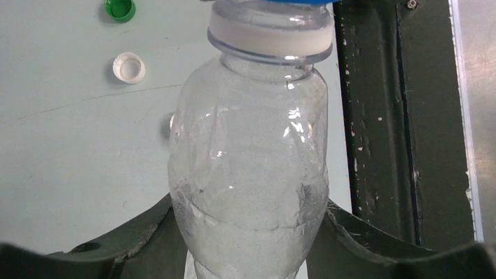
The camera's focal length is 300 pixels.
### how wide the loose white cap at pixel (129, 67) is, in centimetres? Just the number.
3.5

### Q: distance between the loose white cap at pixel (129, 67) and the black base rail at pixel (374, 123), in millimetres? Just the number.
269

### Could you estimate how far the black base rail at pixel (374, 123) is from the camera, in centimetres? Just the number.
32.2

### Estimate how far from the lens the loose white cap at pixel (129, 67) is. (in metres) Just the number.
0.323

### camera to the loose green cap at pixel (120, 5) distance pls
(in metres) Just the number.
0.327

